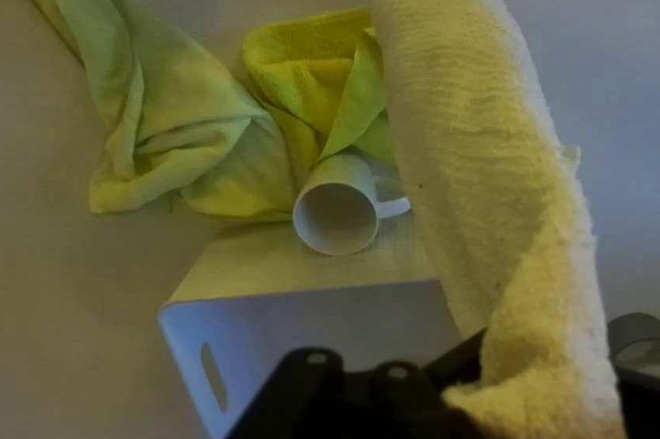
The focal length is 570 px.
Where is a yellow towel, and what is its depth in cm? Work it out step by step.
Location: (313, 57)
Edge pixels: (305, 18), (330, 155)
Span in the image = sqrt((330 - 305)^2 + (155 - 18)^2) = 139 px
Actual span ≈ 13.1 cm
Distance from the camera = focal length * actual span / span in the image = 570 * 13.1 / 139 = 53.7 cm
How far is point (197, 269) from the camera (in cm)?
58.9
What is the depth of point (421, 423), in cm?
10.1
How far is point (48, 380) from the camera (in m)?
0.825
